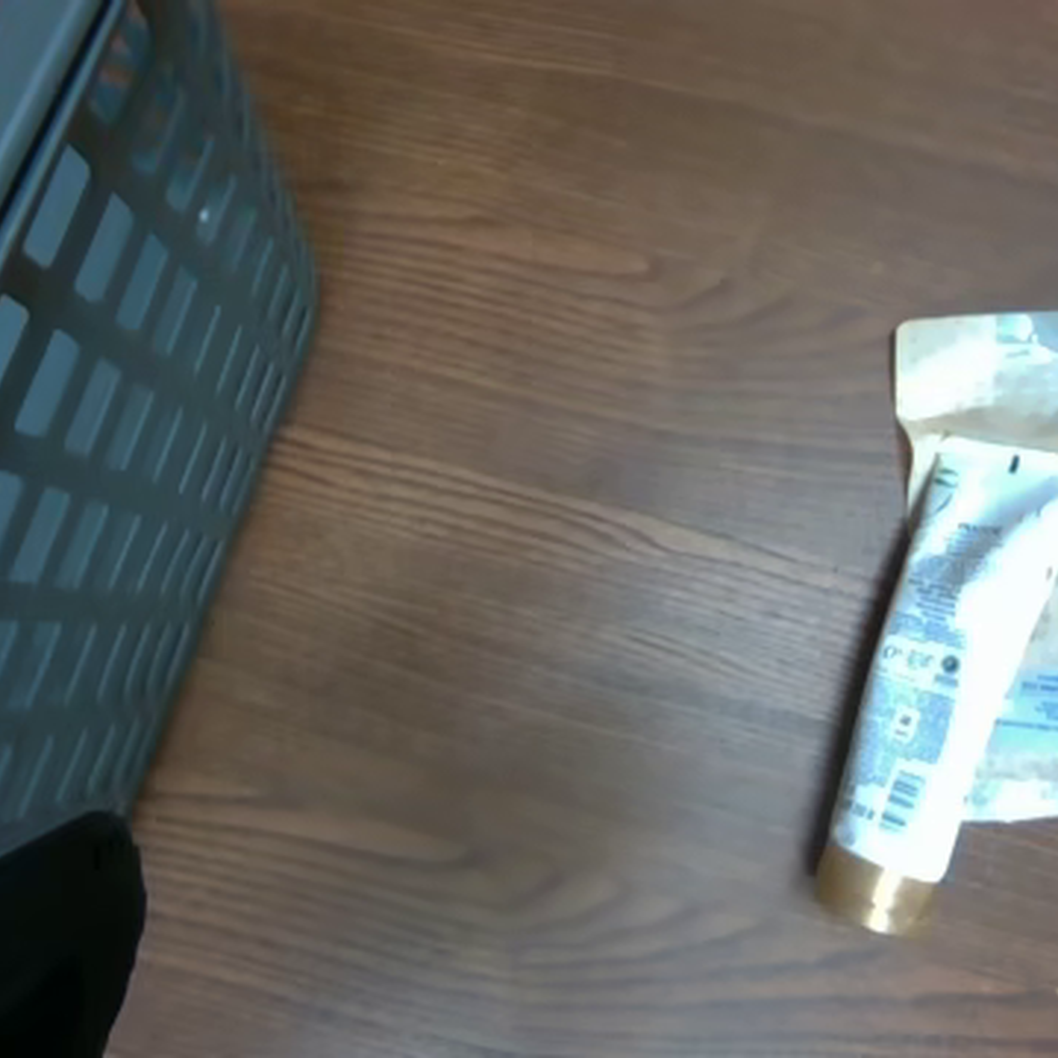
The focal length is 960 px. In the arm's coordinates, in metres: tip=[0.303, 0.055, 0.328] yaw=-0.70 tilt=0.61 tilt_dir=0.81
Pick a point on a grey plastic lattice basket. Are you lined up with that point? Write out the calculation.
Grey plastic lattice basket: at (1, 260)
Going straight down, the gripper lands at: (592, 723)
Error right in the image ≈ -0.123 m
Error up in the image ≈ 0.101 m
Image right, in the arm's axes = (cos(yaw), sin(yaw)) = (cos(-0.70), sin(-0.70)) = (0.765, -0.644)
Image up, in the arm's axes = (-sin(yaw), cos(yaw)) = (0.644, 0.765)
Move = error right × image right + error up × image up = -0.123 × (0.765, -0.644) + 0.101 × (0.644, 0.765) = (-0.029, 0.156) m
Goal = tip + move = (0.303, 0.055) + (-0.029, 0.156) = (0.274, 0.211) m
Length of the move = √((-0.029)² + 0.156²) = 0.159 m
Lined up (within 0.02 m)? 0.159 ≥ 0.02, so no
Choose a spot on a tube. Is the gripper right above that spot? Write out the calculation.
Tube: at (1009, 501)
Going straight down, the gripper lands at: (592, 723)
Error right in the image ≈ 0.180 m
Error up in the image ≈ 0.099 m
Image right, in the arm's axes = (cos(yaw), sin(yaw)) = (cos(-0.70), sin(-0.70)) = (0.765, -0.644)
Image up, in the arm's axes = (-sin(yaw), cos(yaw)) = (0.644, 0.765)
Move = error right × image right + error up × image up = 0.180 × (0.765, -0.644) + 0.099 × (0.644, 0.765) = (0.201, -0.040) m
Goal = tip + move = (0.303, 0.055) + (0.201, -0.040) = (0.504, 0.015) m
Length of the move = √(0.201² + (-0.040)²) = 0.205 m
Lined up (within 0.02 m)? 0.205 ≥ 0.02, so no
